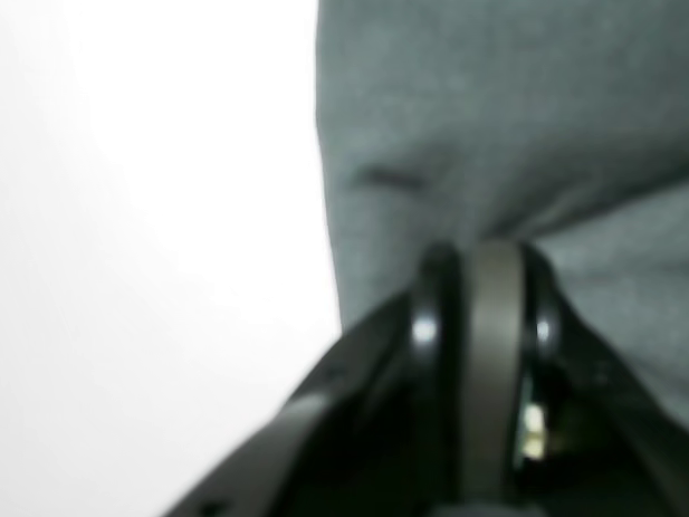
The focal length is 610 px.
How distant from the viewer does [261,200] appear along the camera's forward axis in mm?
106

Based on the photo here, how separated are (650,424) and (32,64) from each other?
107 millimetres

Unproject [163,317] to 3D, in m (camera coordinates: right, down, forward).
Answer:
(-0.030, 0.010, 0.112)

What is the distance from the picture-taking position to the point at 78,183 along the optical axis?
4.37 inches

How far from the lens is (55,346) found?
0.386ft

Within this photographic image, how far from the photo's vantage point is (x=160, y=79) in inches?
4.19

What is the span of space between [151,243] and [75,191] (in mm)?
14

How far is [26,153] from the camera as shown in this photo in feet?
0.369

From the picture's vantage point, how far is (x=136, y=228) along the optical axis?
0.360 feet

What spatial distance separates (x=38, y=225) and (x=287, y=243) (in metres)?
0.041

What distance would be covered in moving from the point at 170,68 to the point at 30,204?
0.033 metres

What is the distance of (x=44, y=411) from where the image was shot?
0.396ft

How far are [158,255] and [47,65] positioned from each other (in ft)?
0.109

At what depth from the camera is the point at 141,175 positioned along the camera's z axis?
0.109 metres

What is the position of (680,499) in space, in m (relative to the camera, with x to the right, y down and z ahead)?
(0.035, 0.025, 0.056)

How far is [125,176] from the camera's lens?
0.358ft

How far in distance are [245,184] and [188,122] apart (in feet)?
0.042

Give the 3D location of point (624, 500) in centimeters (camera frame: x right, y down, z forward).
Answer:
(3.3, 2.9, 6.6)
